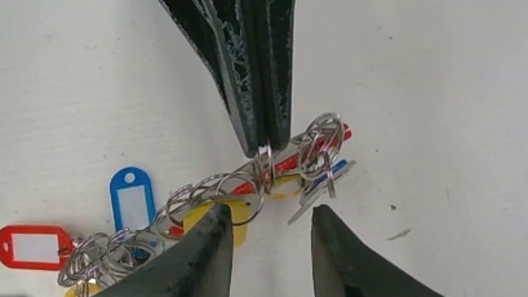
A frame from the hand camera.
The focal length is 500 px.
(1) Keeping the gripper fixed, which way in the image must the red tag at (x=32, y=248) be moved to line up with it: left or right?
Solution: right
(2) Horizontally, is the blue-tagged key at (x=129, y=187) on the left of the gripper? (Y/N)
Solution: Y
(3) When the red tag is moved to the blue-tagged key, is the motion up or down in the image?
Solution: up
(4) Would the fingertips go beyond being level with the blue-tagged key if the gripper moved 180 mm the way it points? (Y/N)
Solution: Y
